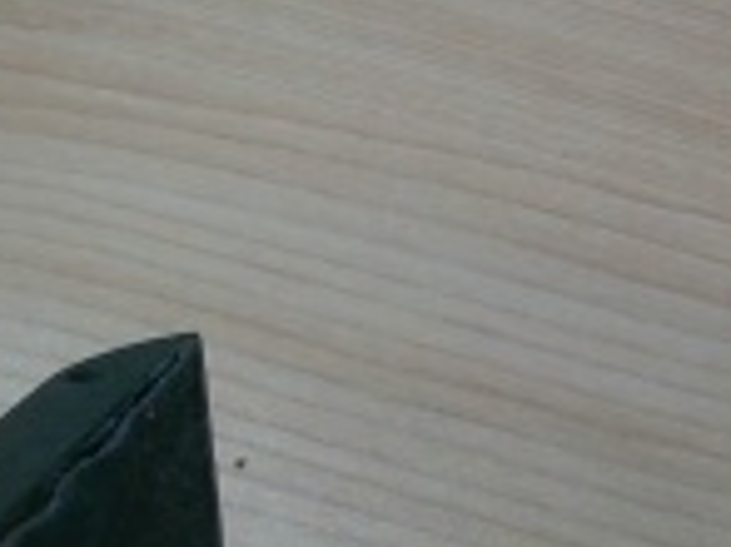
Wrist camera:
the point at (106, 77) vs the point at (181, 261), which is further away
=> The point at (106, 77)
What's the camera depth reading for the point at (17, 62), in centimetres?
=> 22.5 cm
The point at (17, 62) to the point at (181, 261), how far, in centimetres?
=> 6.6 cm
